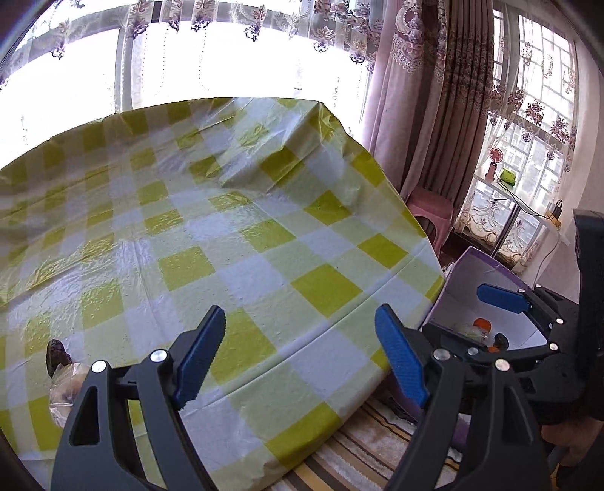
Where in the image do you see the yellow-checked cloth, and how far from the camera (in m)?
[227,234], 0.294 m

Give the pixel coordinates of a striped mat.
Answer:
[362, 453]

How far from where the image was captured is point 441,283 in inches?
10.42

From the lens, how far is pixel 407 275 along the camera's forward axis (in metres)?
0.270

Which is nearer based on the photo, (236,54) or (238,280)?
(238,280)

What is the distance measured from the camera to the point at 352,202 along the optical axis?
0.357m

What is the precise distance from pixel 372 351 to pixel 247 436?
0.416 ft

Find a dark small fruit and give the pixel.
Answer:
(55, 351)

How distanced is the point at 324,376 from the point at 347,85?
102.2cm

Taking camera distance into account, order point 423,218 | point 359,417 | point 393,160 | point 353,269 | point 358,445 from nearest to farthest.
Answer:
point 358,445 → point 359,417 → point 353,269 → point 393,160 → point 423,218

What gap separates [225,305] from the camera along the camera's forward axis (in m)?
0.208

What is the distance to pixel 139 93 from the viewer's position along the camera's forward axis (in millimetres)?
394

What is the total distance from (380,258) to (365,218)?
3.49 inches

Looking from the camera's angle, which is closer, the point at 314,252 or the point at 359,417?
the point at 359,417

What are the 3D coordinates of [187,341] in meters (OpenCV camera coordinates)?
(-0.046, 0.038, 0.081)

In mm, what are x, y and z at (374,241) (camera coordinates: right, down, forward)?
(105, -10, 320)

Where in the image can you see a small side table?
[513, 196]

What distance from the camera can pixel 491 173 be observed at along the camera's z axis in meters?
0.932

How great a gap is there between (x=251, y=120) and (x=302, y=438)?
51.3 cm

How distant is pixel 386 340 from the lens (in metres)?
0.098

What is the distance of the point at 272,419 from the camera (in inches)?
5.24
